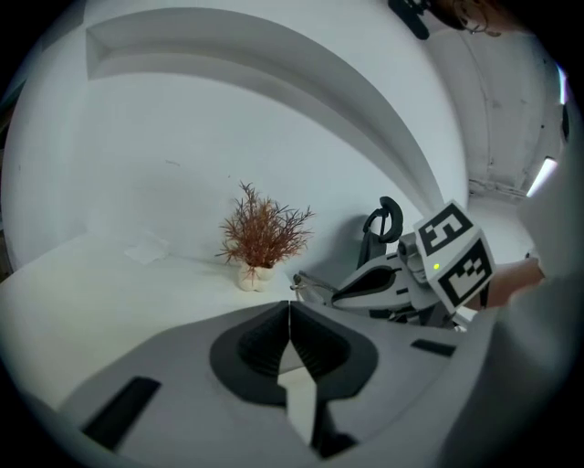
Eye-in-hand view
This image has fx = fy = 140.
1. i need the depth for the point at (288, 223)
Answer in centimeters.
I'd estimate 35.4 cm.
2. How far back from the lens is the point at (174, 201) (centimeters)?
It's roughly 32.1 cm from the lens.
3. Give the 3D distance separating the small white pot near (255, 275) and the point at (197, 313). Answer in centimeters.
16.0 cm or so.
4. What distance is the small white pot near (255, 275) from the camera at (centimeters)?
Maybe 34.2 cm.
